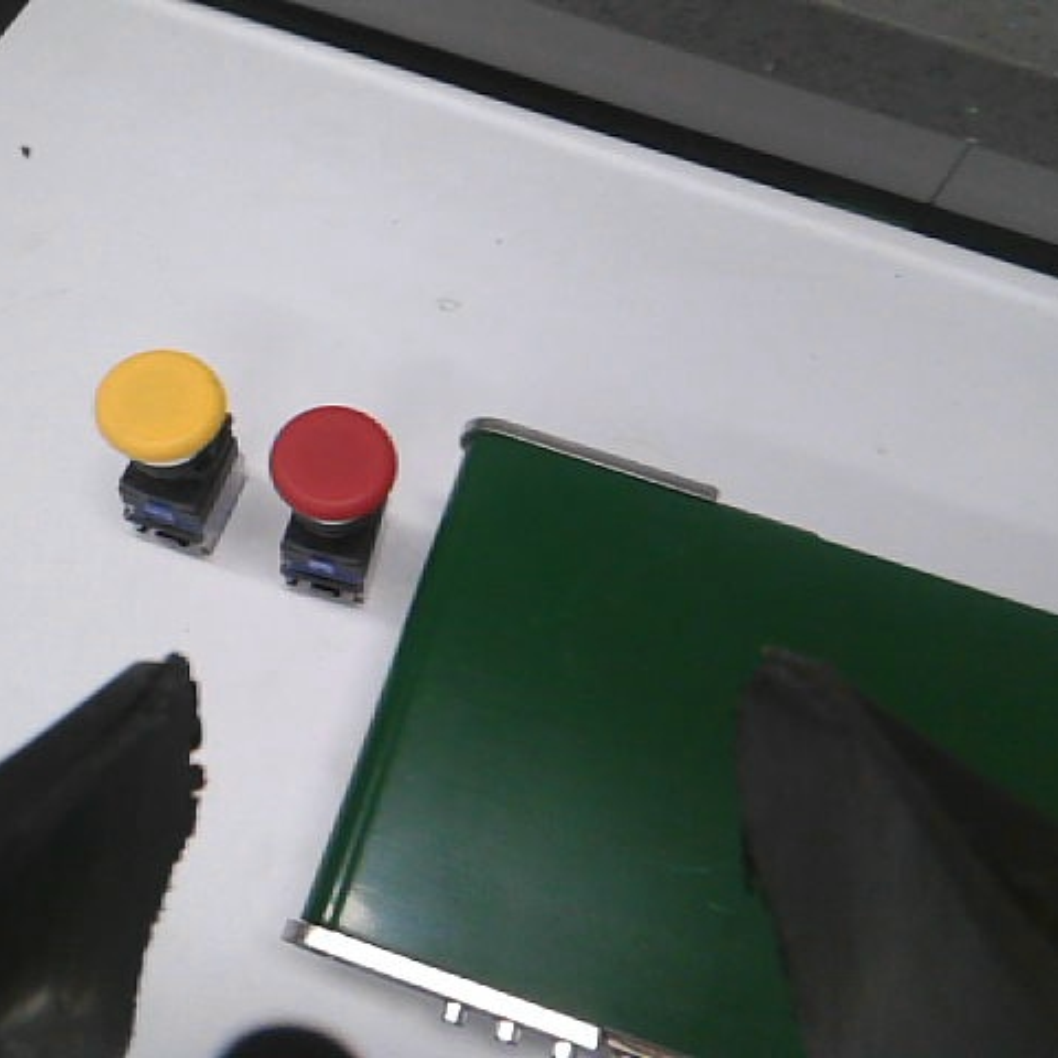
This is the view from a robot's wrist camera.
Input: Sorting the red button near (331, 457) and the yellow button near (159, 406) by pixel x in descending order, which comes first, the yellow button near (159, 406) or the red button near (331, 457)?
Output: The red button
Input: Were the yellow button near (159, 406) swapped with the red button near (331, 457), would the yellow button near (159, 406) move toward the right side of the frame?
Output: Yes
